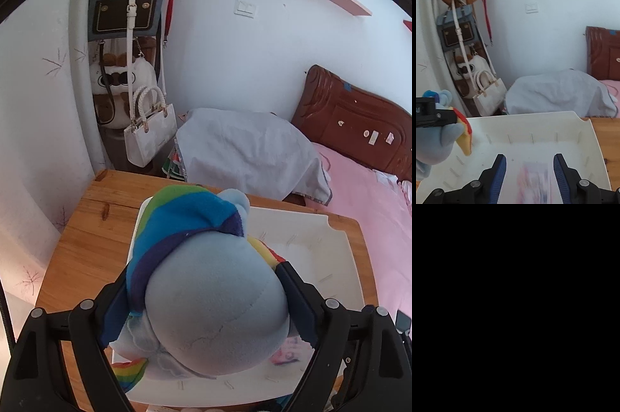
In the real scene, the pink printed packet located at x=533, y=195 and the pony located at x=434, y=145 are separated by 18.6 centimeters, point to point.
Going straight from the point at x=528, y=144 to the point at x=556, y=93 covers 37.0 centimeters.
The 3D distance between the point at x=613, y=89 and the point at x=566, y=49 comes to 39.3 centimeters.
